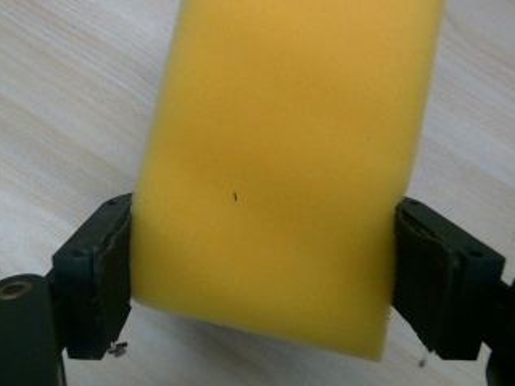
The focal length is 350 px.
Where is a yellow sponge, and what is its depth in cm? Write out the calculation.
Pixel: (279, 158)
Edge pixels: (149, 134), (406, 179)
Span in pixels = √((406 - 149)² + (179 - 134)²) = 261 px
True span ≈ 6.7 cm
Distance from the camera = focal length × true span / span in pixels = 350 × 6.7 / 261 = 9.0 cm
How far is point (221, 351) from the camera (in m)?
0.14
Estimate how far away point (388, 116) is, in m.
0.09
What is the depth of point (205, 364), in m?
0.13
